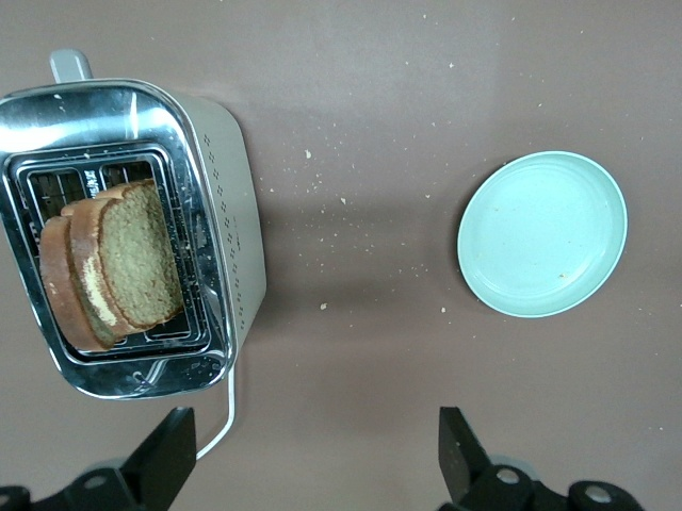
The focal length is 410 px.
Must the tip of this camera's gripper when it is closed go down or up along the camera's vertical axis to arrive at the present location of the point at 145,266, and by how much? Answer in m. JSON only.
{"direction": "up", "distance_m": 0.057}

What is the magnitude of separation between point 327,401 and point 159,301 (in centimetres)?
31.5

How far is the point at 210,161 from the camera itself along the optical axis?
31.6 cm

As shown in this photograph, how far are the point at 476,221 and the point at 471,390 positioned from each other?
9.29 inches

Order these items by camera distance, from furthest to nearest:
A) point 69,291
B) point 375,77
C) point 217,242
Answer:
point 375,77
point 217,242
point 69,291

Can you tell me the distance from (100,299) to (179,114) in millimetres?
135

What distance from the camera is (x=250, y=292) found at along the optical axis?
40.5 cm

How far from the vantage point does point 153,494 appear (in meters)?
0.12

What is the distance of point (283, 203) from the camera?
48.0 centimetres

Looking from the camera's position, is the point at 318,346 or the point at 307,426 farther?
the point at 307,426

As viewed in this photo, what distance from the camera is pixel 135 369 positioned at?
33.3 cm

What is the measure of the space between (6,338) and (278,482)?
410mm

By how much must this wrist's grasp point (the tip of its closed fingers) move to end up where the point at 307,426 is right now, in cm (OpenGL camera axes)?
(-4.1, -16.8, -40.6)

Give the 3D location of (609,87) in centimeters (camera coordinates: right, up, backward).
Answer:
(29.3, 19.1, -45.3)

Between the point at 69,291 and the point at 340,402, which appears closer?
the point at 69,291

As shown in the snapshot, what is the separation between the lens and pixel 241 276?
36.6 centimetres

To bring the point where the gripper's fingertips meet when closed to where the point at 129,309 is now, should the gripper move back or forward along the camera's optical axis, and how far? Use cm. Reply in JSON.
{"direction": "forward", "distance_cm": 11.8}

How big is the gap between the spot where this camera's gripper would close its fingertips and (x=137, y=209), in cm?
21.9

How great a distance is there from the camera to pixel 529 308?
1.689 feet

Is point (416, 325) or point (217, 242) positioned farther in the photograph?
point (416, 325)

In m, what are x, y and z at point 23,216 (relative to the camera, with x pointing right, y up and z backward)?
(-0.232, 0.031, -0.296)

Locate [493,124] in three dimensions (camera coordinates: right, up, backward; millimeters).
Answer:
(167, 153, -461)

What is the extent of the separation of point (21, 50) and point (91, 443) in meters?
0.49

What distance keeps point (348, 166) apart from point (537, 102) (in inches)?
8.69

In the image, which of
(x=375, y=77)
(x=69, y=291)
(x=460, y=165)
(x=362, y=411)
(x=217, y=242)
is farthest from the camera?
(x=362, y=411)

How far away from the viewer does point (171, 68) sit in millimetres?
435

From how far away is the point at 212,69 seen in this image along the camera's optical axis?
437mm
